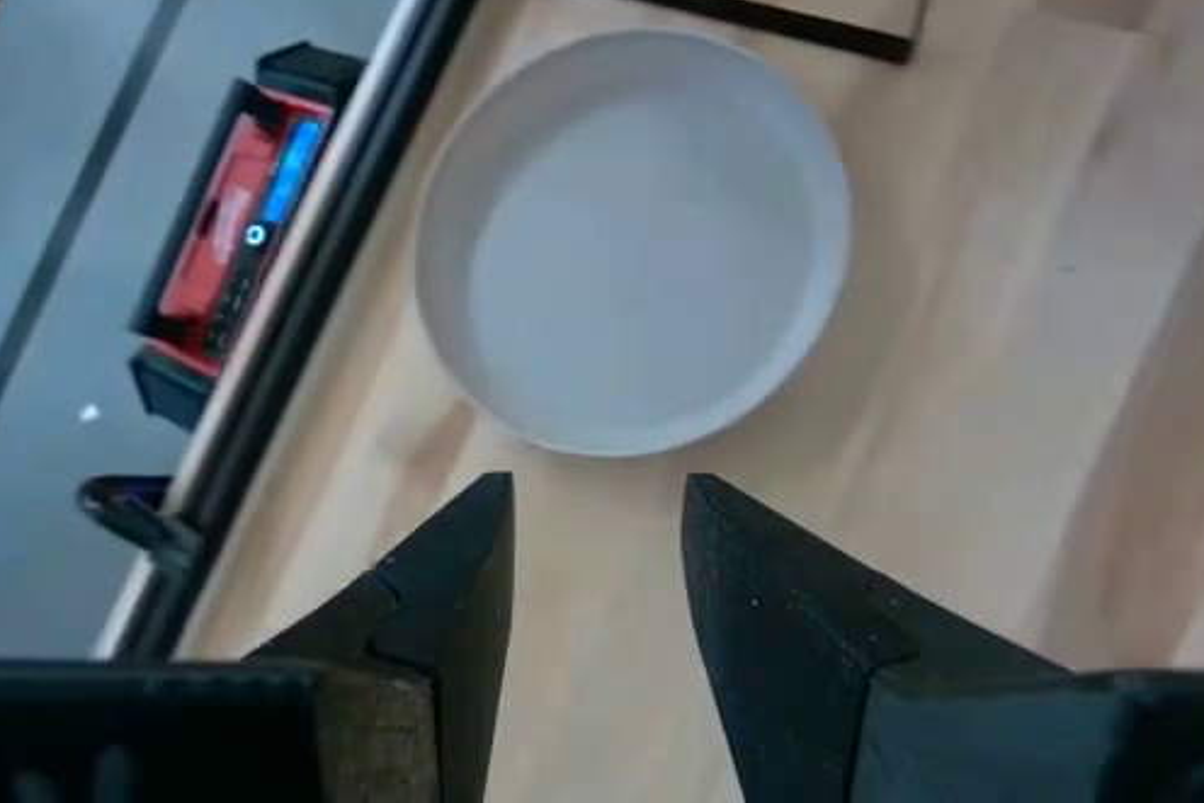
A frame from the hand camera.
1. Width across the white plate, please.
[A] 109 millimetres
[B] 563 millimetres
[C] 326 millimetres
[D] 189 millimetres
D
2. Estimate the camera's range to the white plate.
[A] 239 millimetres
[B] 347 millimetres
B
